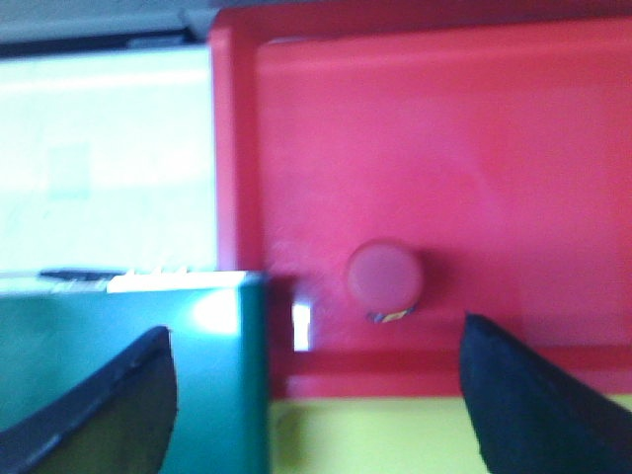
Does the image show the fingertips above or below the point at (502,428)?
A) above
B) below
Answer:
A)
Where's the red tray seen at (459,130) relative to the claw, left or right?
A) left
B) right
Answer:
B)
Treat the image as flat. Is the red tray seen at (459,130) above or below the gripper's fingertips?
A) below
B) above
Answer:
B)
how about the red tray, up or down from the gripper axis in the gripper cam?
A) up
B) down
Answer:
A)
